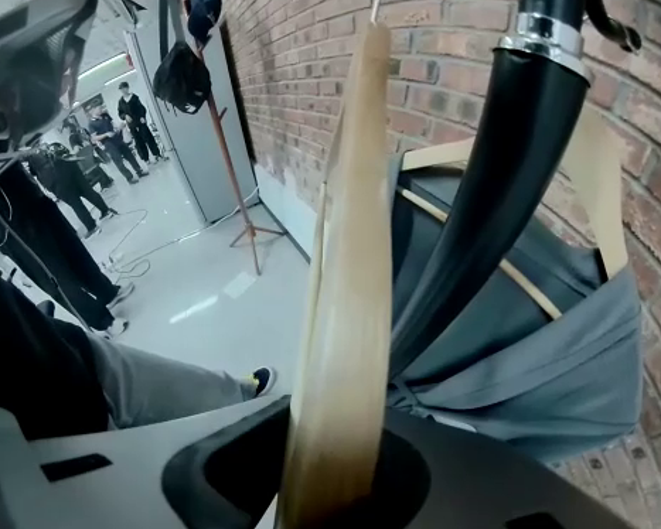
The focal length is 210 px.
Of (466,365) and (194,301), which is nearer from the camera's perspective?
(466,365)

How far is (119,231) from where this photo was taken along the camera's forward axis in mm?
1732

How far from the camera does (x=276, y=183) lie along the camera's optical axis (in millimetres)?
1377

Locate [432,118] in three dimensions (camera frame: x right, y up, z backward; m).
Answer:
(0.214, 0.306, -0.393)

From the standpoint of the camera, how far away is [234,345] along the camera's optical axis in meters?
0.976

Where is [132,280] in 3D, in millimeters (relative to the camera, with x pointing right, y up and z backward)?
(-1537, -85, -1267)

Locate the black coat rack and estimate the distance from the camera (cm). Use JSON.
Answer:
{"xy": [493, 185], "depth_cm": 11.0}

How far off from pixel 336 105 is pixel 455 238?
673 mm

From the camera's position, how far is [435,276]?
179mm

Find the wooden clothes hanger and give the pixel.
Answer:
[341,327]

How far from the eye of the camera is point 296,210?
1242 mm

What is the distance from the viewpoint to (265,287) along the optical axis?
121.4 cm

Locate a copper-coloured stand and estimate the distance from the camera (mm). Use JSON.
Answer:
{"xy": [225, 144], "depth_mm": 903}

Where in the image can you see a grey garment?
(535,354)

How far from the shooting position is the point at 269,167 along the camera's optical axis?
4.565ft

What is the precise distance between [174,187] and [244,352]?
2390 millimetres

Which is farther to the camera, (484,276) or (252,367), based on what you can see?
(252,367)

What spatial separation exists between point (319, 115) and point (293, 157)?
35.3cm

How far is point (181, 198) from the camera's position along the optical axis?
6.519ft

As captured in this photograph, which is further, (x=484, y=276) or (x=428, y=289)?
(x=428, y=289)

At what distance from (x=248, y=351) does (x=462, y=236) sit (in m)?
1.056
